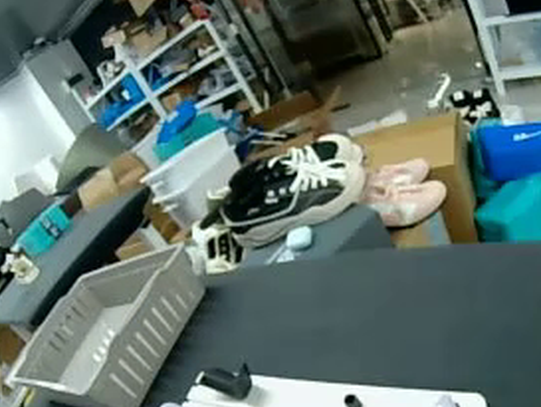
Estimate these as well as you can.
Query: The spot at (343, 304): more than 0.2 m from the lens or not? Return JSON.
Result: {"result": true}
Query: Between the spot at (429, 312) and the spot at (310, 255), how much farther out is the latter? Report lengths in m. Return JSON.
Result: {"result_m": 0.431}
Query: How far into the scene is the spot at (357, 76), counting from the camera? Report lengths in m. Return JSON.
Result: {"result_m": 4.778}
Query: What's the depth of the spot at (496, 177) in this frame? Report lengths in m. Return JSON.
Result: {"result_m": 1.176}
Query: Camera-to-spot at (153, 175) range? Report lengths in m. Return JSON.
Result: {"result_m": 1.918}
